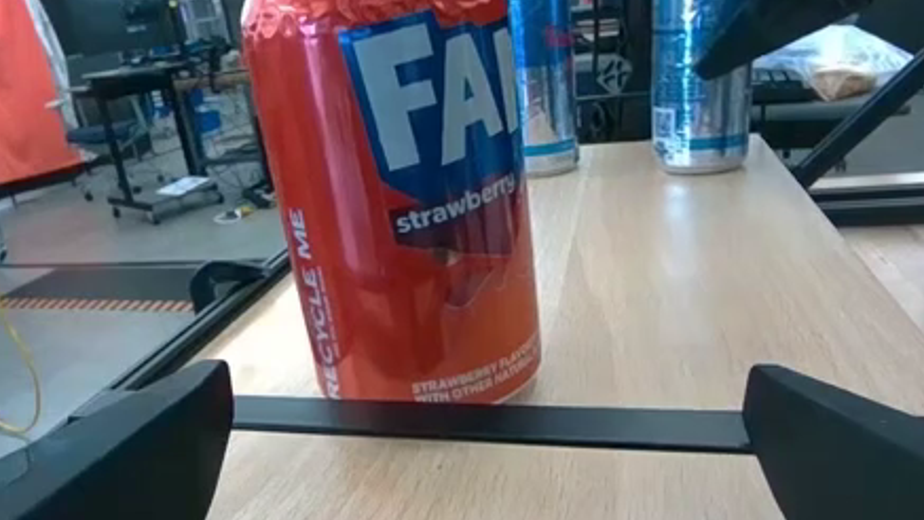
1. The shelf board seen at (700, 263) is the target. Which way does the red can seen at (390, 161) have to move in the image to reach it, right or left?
Right
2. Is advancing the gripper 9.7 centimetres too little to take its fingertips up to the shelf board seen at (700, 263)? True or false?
True
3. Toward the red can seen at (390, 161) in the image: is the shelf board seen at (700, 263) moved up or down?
Up
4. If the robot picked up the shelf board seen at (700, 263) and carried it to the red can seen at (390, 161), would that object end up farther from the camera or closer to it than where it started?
Closer
